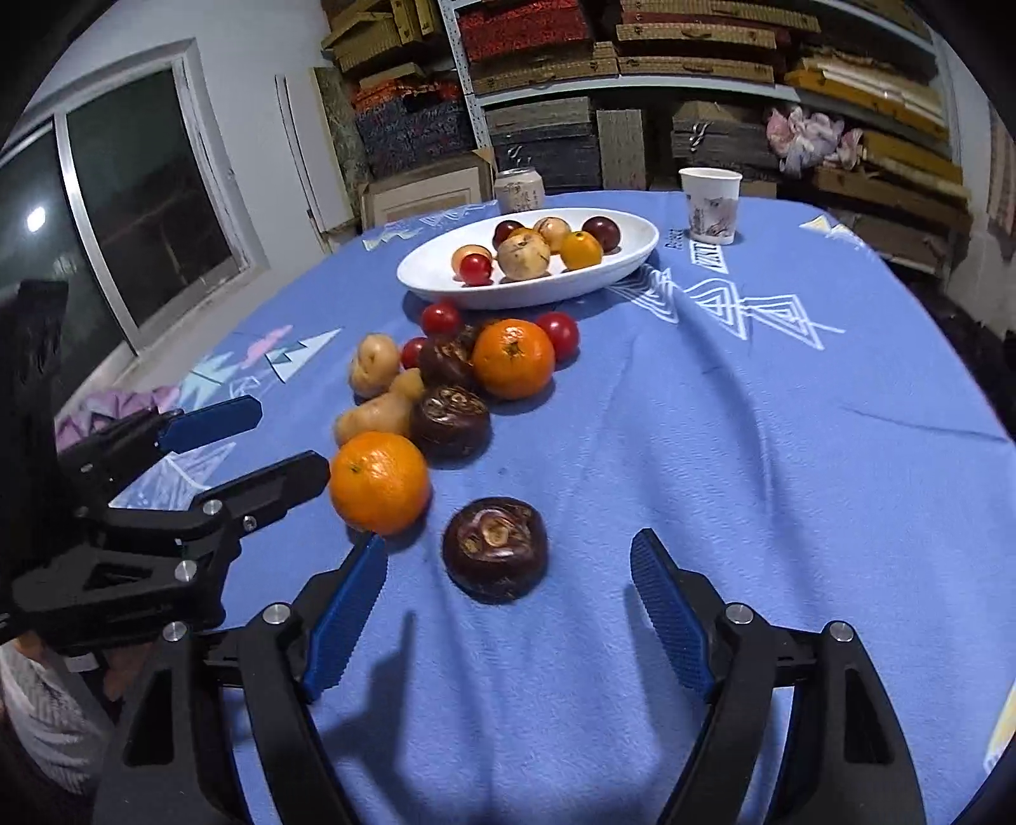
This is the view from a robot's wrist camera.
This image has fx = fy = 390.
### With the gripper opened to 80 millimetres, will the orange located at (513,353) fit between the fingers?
Yes.

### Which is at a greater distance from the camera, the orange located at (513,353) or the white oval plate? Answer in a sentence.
That would be the white oval plate.

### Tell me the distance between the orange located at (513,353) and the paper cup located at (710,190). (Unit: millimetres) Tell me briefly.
Close to 322 millimetres.

